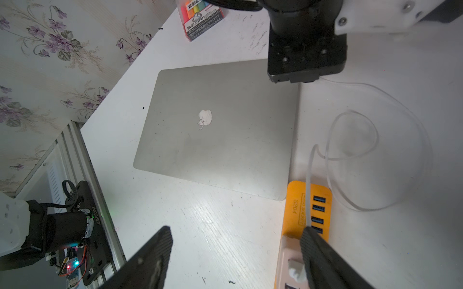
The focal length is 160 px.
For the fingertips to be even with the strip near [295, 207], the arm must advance three inches.
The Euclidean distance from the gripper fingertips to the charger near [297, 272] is three inches.
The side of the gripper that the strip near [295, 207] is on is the right.
